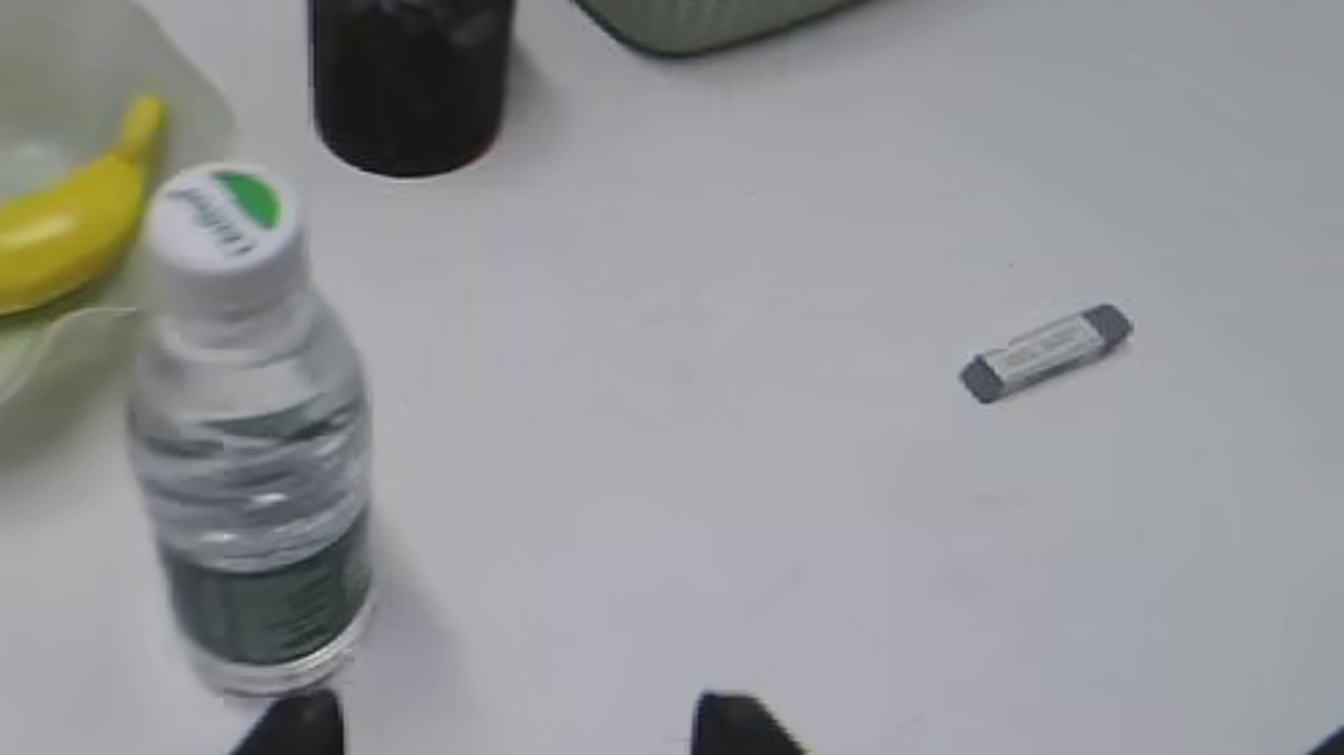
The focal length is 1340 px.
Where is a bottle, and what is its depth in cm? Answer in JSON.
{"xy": [252, 404], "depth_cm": 28.9}
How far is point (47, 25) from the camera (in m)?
0.494
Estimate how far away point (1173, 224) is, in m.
0.518
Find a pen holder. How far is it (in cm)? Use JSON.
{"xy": [410, 9], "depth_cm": 46.1}
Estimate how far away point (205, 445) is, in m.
0.293
